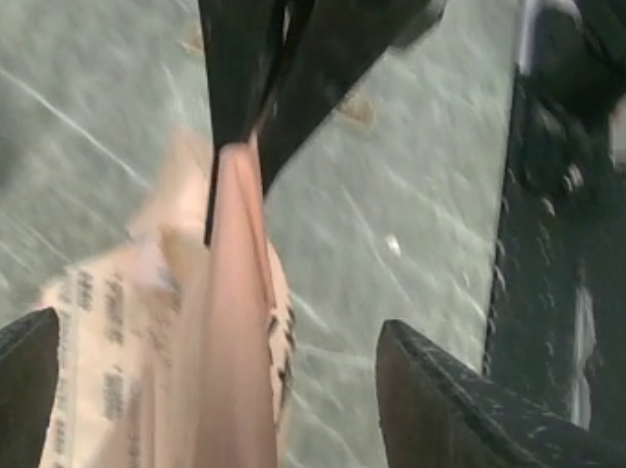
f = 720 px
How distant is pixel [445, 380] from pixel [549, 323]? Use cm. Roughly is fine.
About 42 centimetres.
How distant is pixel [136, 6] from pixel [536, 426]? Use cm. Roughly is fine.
About 51 centimetres.
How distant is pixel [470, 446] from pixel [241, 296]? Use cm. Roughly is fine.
About 9 centimetres.
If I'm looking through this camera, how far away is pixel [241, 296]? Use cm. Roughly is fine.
About 16 centimetres.
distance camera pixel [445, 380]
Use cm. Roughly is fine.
About 11 centimetres.
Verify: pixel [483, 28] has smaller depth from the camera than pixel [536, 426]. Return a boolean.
False
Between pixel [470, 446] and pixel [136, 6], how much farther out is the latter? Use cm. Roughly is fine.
About 45 centimetres.
